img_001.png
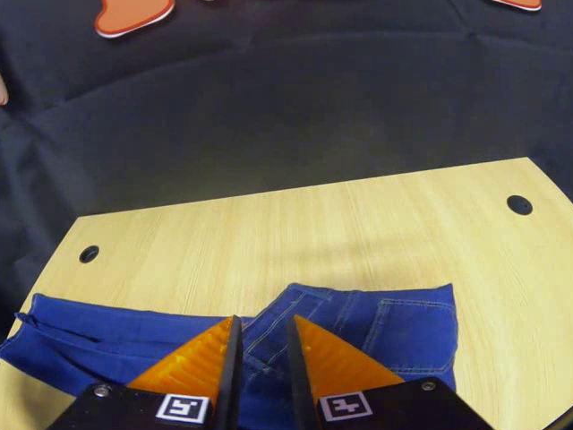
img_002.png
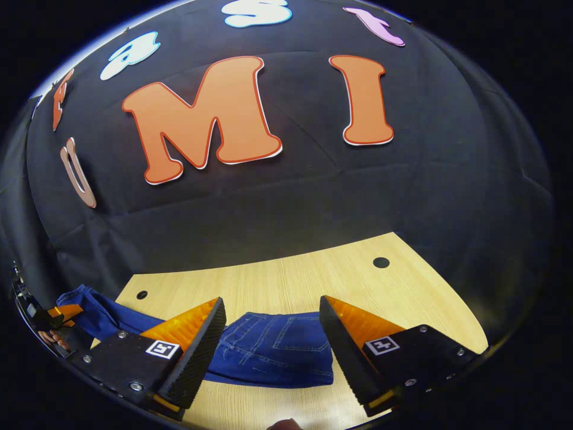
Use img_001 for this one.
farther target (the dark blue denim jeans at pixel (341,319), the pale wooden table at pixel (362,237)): the pale wooden table
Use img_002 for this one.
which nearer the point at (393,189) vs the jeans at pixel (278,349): the jeans at pixel (278,349)
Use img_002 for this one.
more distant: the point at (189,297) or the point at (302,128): the point at (189,297)
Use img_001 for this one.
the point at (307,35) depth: 29.8 centimetres
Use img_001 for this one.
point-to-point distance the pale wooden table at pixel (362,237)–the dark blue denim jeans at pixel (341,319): 17.3 centimetres
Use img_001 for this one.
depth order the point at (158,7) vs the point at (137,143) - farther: the point at (137,143)
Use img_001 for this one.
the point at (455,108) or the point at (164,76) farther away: the point at (455,108)
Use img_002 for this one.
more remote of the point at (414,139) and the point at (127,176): the point at (414,139)
